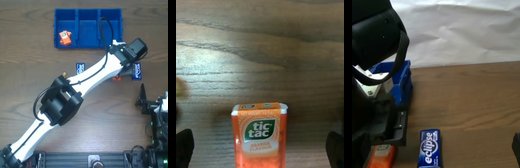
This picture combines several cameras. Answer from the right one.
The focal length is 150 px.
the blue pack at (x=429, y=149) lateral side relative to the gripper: left
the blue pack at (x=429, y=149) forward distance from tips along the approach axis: 10 cm
